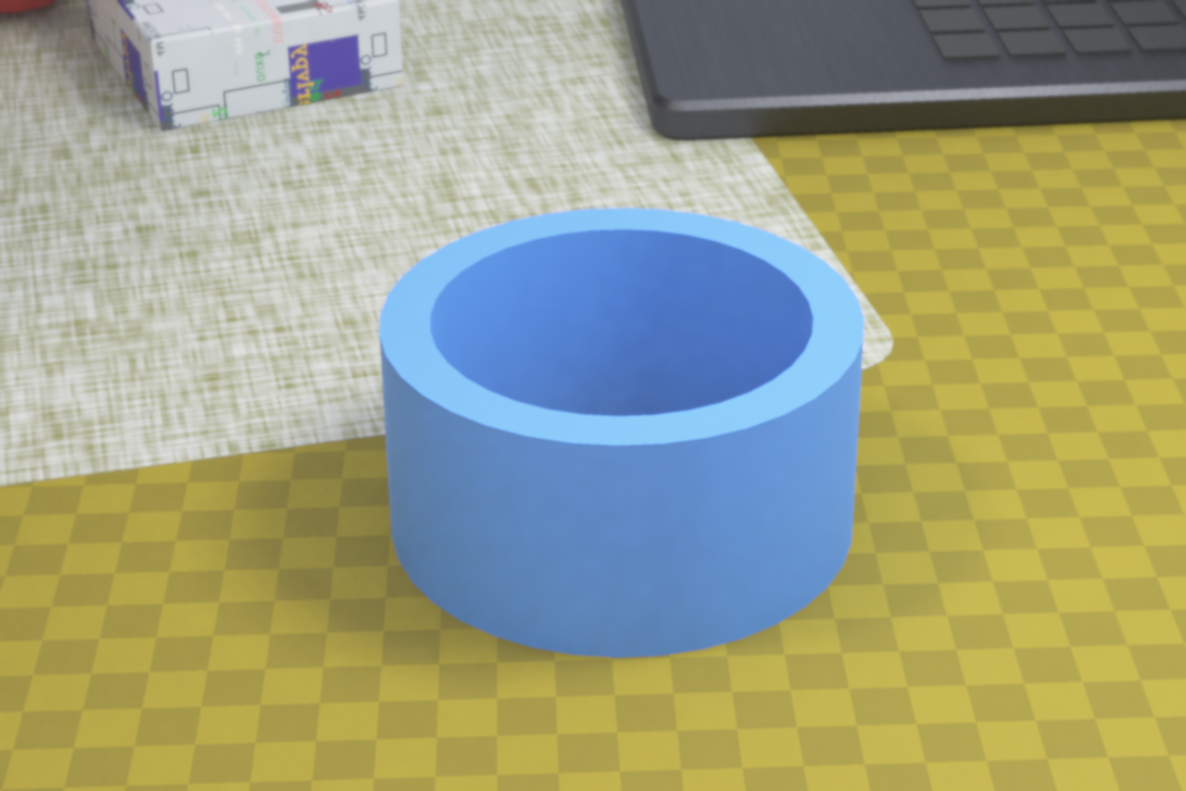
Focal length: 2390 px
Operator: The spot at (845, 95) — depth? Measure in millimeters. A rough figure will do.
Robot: Looks like 654 mm.
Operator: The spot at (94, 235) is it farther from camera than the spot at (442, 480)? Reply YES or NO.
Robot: YES
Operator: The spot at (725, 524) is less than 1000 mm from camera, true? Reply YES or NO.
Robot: YES
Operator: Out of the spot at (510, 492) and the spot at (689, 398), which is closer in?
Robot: The spot at (510, 492) sits closer.
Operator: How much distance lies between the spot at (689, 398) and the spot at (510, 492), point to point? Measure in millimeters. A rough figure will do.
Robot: approx 90 mm
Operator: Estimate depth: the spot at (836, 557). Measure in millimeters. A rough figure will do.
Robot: Close to 478 mm.
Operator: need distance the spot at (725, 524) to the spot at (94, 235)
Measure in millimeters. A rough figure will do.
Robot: Estimated: 233 mm.
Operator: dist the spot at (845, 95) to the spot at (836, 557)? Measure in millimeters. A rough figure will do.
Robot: Straight line: 211 mm.
